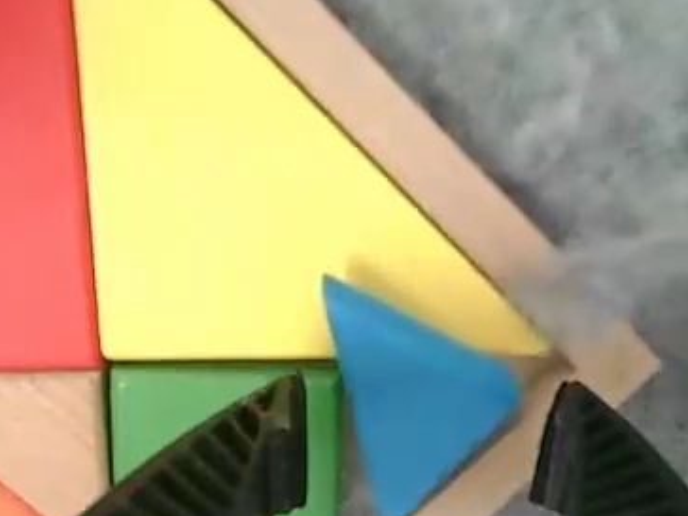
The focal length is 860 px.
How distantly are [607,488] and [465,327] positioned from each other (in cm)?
3.8

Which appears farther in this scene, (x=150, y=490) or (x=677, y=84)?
(x=677, y=84)

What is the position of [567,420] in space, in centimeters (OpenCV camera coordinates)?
(2.9, 2.1, 11.3)

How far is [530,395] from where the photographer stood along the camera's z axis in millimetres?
138

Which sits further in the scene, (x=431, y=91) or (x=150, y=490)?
(x=431, y=91)

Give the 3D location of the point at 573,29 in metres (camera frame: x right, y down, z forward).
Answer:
(0.035, -0.035, 0.130)

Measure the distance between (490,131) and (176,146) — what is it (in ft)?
0.158

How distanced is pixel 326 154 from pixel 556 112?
3.7cm

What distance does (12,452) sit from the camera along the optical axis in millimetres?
134

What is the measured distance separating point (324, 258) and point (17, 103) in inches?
1.91

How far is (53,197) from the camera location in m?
0.124

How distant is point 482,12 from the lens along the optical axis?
12.9 centimetres

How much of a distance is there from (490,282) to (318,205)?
0.096 ft

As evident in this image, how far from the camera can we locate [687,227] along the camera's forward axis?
139mm

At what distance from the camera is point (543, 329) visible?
5.26 inches

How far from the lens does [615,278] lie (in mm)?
140

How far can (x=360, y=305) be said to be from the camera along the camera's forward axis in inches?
5.09

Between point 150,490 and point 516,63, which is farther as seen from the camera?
point 516,63

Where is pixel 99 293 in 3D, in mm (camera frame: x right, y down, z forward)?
(-36, 5, 128)

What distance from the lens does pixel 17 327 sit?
5.06 inches

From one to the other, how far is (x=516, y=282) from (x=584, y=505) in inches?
1.63
